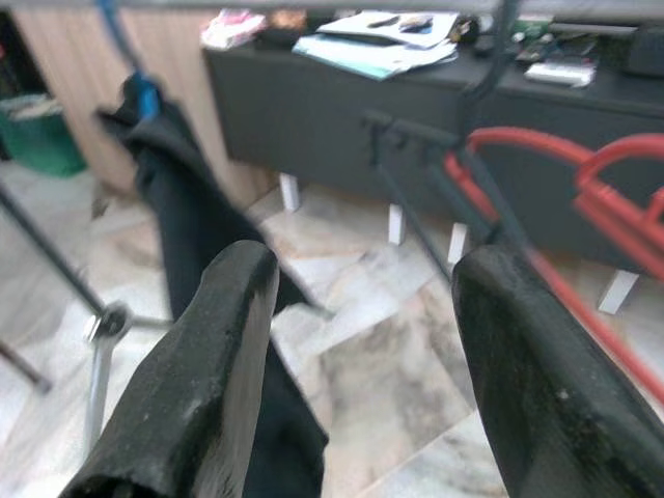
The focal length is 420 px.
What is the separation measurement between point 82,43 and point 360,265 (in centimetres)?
93.4

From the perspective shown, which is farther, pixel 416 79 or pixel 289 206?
pixel 289 206

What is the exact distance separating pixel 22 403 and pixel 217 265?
3.908 ft

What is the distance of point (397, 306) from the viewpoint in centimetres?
105.4

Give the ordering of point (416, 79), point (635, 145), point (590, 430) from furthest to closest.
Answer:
point (416, 79)
point (635, 145)
point (590, 430)

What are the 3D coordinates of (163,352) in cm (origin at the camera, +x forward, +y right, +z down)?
(6.3, -2.6, 1.6)

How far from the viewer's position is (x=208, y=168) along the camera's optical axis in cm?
32.3

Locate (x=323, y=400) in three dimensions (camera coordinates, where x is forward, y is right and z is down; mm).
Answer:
(883, -24, 325)

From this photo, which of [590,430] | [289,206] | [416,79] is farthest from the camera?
[289,206]

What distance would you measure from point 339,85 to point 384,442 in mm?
757

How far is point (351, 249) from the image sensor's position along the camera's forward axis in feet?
4.000

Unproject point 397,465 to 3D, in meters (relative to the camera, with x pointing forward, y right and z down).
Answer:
(0.780, 0.120, 0.411)

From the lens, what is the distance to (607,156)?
0.187 m

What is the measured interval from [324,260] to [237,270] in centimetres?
111.3

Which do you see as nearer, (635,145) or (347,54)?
(635,145)

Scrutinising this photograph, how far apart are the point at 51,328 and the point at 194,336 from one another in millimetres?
1326

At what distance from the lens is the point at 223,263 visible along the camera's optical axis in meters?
0.088

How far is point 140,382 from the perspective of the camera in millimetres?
63

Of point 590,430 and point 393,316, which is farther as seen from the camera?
point 393,316

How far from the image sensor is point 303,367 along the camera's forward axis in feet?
3.098

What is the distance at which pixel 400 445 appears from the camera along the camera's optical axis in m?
0.807

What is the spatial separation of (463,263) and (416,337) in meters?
0.927

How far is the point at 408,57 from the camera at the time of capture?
868mm
